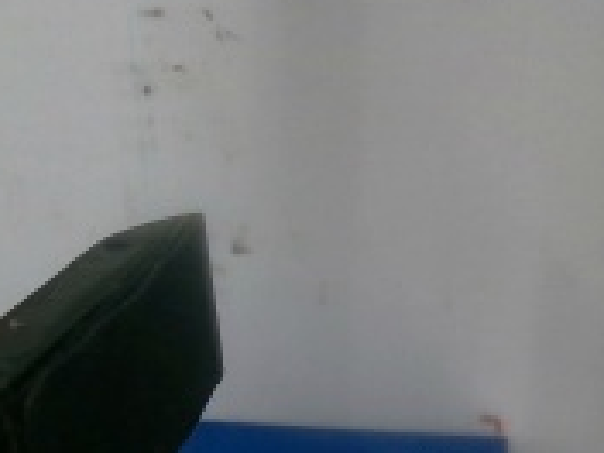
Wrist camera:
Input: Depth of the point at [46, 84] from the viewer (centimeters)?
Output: 34.1cm.
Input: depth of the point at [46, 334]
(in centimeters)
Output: Maybe 7.6cm.
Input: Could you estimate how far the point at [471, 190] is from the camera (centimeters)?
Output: It's 30.3cm away.
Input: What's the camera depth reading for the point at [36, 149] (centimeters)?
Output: About 35.0cm.
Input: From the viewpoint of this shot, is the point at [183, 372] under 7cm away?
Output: No.
